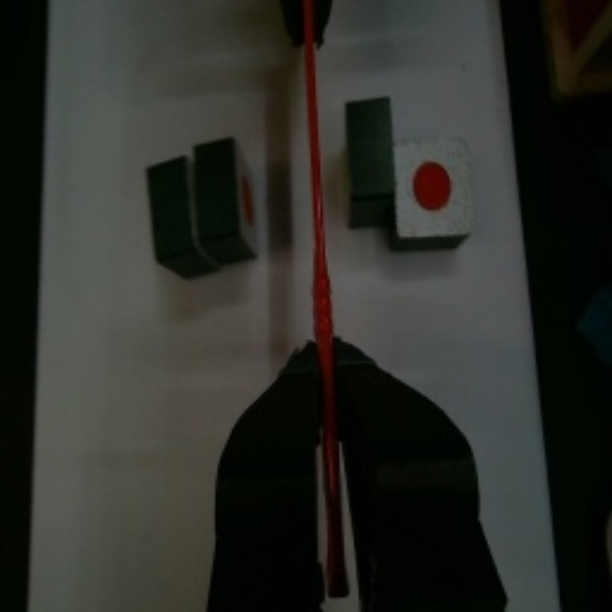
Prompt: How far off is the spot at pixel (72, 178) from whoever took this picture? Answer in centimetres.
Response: 24.1 centimetres

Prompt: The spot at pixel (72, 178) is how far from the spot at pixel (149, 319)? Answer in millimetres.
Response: 91 millimetres

